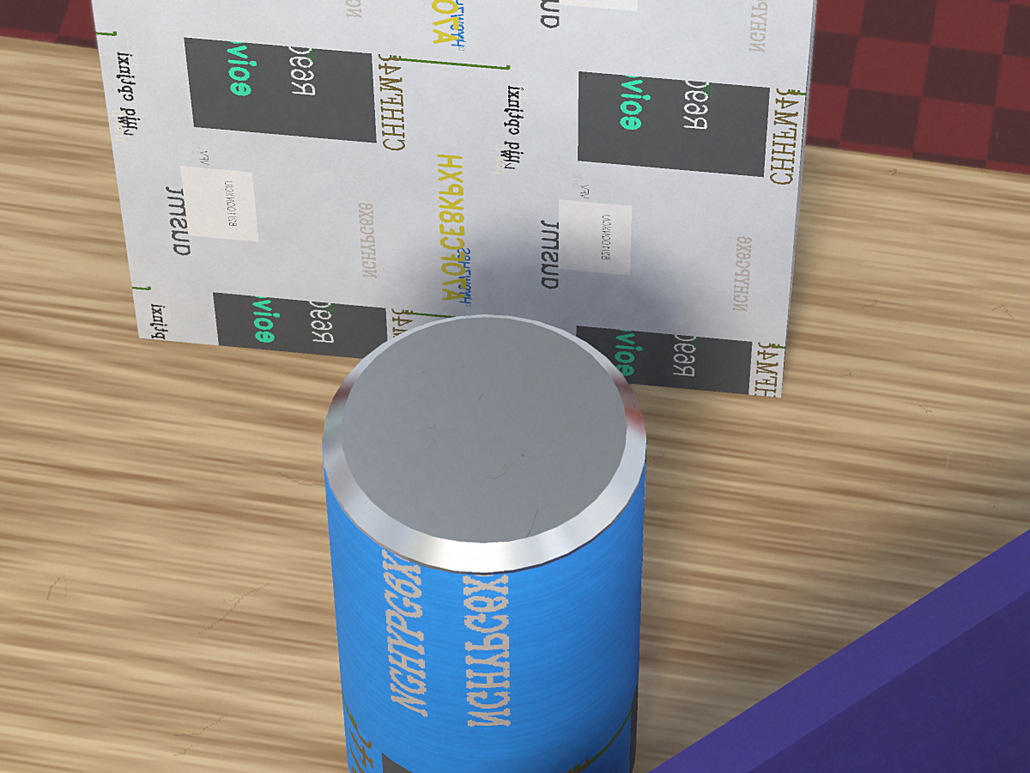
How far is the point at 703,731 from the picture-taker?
0.835 meters

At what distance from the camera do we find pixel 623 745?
2.624 feet

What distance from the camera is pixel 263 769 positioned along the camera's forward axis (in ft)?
2.720

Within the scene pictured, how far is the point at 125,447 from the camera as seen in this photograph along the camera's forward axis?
887 millimetres

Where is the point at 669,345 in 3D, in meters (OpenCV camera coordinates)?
(0.038, -0.010, 0.884)

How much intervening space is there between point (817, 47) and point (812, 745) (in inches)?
52.91

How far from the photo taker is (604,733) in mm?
783

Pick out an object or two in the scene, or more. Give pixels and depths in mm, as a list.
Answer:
- can [487,551]: 716 mm

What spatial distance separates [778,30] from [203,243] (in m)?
0.162

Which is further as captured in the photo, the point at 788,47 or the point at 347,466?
the point at 788,47

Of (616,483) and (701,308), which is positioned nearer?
(616,483)

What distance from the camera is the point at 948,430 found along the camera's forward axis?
2.915 feet

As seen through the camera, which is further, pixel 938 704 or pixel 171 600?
pixel 171 600

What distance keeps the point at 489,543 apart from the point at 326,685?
0.455 ft

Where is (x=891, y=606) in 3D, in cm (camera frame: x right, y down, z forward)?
(8.9, 5.2, 85.6)

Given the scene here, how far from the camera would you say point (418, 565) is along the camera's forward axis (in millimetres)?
719

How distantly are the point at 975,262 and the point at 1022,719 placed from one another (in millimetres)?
196

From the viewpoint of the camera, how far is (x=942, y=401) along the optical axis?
894 mm
